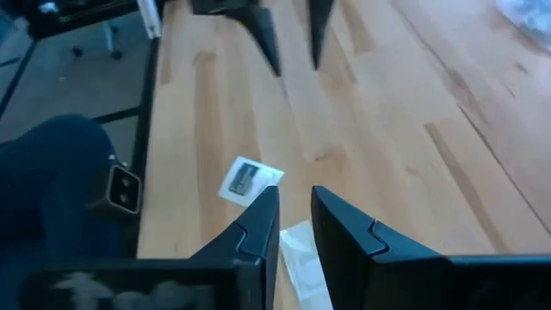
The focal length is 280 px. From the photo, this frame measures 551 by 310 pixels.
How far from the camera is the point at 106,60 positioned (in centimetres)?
199.7

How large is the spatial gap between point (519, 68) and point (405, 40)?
0.127 meters

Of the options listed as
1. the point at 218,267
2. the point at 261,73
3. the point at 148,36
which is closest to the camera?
the point at 218,267

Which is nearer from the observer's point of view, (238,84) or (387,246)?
(387,246)

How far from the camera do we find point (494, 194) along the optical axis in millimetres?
247

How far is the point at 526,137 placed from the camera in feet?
0.879

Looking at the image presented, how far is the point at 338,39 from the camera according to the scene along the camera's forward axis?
392 mm

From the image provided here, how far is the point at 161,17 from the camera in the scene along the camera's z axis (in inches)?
20.35

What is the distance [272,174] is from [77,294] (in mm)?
267

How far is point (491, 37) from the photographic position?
0.340 m

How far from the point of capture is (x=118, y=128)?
1.286 ft

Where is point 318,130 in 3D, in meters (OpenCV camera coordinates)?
(0.050, -0.026, 0.318)

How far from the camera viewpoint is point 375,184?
0.273 m

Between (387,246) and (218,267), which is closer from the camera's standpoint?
(218,267)

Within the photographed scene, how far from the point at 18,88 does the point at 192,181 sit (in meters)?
2.519

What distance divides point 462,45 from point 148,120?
413 millimetres

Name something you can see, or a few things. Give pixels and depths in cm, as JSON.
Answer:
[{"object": "long pale strip packet", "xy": [301, 252], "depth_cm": 25.1}, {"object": "square white packet", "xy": [248, 180], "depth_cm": 30.0}]

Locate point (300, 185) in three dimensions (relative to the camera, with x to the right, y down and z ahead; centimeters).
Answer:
(2.7, 3.3, 28.7)
